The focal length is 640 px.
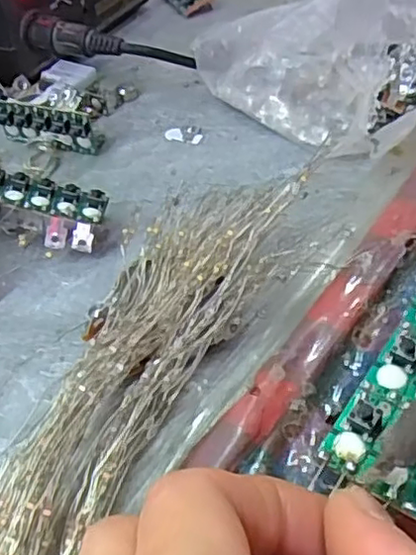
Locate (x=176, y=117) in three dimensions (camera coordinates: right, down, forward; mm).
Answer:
(-15, -75, 296)

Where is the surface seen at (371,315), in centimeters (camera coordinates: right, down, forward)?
(5.1, 1.2, 20.7)

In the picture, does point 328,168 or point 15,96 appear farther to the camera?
point 15,96

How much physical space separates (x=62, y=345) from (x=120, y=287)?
0.027m

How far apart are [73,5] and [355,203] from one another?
0.190 metres

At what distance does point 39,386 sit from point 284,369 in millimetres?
75

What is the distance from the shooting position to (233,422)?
179 millimetres

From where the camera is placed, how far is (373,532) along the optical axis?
11.6 cm

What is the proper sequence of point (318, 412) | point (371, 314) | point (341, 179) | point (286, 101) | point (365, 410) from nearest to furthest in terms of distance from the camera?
point (365, 410) < point (318, 412) < point (371, 314) < point (341, 179) < point (286, 101)

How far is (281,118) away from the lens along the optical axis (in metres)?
0.283

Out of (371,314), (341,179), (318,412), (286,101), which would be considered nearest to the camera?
(318,412)

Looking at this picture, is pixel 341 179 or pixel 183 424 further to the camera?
pixel 341 179

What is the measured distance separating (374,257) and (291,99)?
0.340 feet

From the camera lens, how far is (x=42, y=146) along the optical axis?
27.7 cm

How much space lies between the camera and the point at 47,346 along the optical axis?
20.5 centimetres

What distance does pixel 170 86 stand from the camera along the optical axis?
1.039 feet

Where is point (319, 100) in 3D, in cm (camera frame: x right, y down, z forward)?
(5.0, -8.0, 29.3)

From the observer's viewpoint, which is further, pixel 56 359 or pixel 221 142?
pixel 221 142

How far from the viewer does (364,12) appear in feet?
0.904

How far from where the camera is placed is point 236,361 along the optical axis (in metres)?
0.201

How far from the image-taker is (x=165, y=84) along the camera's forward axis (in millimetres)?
318

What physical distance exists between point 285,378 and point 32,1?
8.92 inches

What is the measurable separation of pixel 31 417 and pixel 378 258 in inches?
4.87
